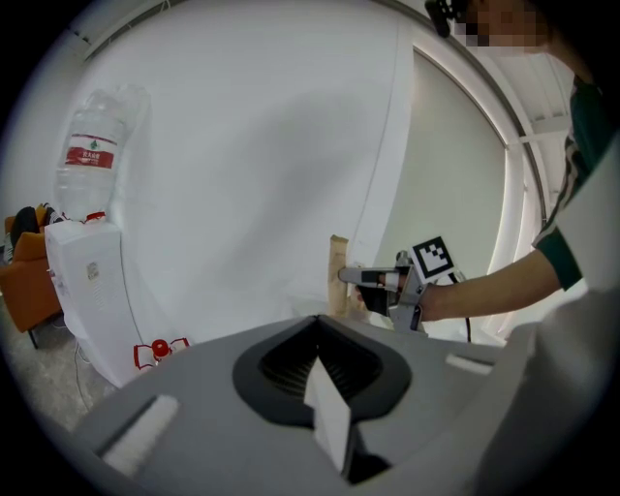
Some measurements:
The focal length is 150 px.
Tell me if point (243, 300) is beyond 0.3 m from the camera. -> Yes.
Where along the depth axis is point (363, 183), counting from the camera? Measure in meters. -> 0.40 m.
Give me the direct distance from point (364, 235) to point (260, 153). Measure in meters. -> 0.39 m.
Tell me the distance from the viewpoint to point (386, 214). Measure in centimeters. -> 43 cm.
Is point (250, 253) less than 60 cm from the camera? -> Yes.
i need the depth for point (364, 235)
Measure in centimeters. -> 43 cm.
